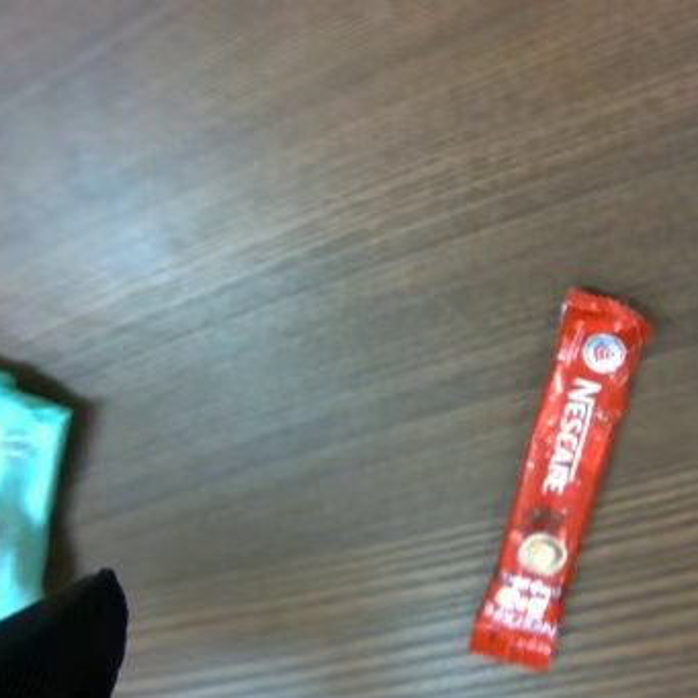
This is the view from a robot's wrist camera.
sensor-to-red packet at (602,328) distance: 9.5 inches.
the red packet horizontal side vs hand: Right.
